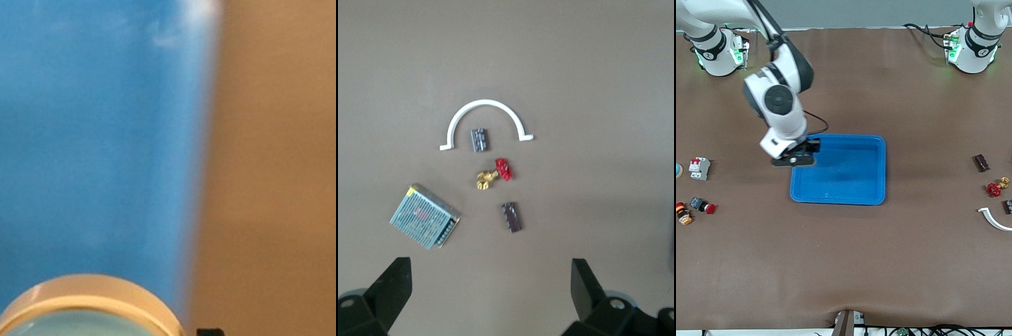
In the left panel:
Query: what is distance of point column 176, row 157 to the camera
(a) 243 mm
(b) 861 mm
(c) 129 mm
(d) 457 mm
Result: (a) 243 mm
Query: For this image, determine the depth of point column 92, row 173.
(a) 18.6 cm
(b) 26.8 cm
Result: (b) 26.8 cm
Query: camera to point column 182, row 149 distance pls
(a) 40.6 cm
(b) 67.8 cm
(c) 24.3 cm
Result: (c) 24.3 cm
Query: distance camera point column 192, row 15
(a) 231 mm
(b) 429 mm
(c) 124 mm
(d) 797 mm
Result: (a) 231 mm
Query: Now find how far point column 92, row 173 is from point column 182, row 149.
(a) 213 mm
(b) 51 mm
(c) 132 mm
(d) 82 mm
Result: (b) 51 mm
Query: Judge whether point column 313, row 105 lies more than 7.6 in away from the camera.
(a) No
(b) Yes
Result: (b) Yes
